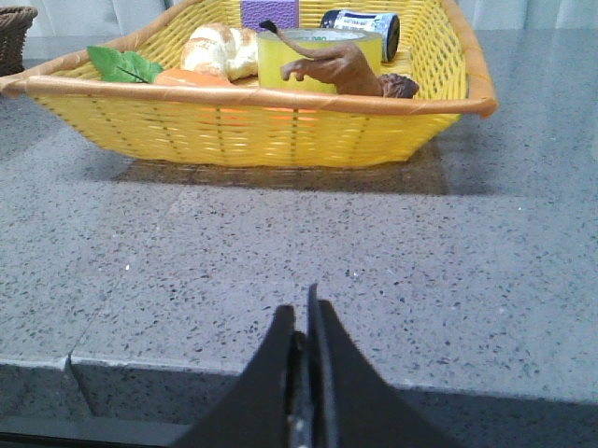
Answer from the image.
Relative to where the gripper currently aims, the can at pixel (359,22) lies 6.0 cm to the right and 8.8 cm up.
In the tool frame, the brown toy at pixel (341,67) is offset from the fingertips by 2.6 cm to the right, 5.4 cm up and 22.7 cm forward.
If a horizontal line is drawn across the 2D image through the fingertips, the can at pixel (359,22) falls above it.
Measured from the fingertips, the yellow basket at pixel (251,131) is 18.5 cm away.
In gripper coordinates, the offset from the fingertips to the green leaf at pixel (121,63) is 14.5 cm to the left, 5.3 cm up and 29.2 cm forward.
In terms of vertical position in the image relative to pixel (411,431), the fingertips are further up.
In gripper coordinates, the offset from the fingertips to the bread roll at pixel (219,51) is 7.9 cm to the left, 6.1 cm up and 36.9 cm forward.
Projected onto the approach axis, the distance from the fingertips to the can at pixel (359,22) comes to 42.4 cm.
